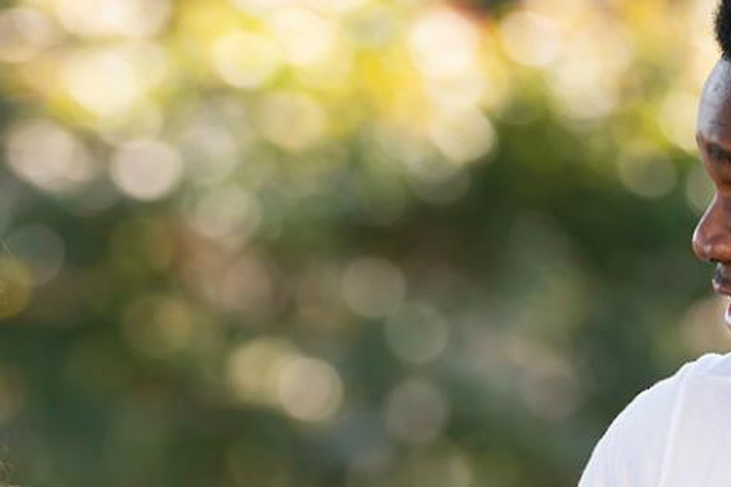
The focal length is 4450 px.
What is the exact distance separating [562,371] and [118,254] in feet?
4.26

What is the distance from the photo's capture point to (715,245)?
4768 mm

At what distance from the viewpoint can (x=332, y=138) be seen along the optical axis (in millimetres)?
12041

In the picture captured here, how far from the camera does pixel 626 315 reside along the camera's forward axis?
12.8m

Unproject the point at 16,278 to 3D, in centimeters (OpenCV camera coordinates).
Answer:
(-95, 10, 1208)

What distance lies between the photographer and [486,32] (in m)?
12.7

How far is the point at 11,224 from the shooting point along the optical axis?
11.9 m

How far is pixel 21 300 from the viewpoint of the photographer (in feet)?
40.1

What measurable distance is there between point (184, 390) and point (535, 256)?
1124mm

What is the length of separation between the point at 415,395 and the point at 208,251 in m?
0.79

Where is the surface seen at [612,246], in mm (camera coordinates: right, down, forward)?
(735, 10, 13295)

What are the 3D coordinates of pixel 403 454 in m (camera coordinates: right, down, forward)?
(0.10, 0.59, 12.42)

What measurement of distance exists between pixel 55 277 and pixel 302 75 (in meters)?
0.89

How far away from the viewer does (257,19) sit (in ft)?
40.6

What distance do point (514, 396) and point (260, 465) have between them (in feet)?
3.29

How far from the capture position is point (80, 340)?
12.4 m

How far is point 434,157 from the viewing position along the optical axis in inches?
488

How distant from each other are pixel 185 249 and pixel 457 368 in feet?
2.98
